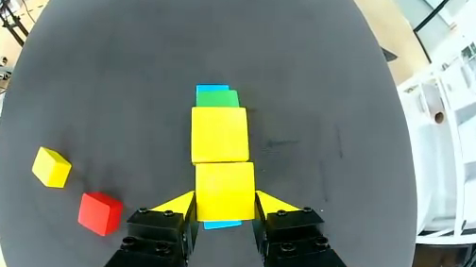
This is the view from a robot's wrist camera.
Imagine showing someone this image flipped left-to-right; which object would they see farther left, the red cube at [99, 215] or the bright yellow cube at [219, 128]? the bright yellow cube
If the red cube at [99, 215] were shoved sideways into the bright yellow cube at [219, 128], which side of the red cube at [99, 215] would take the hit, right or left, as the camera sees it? right
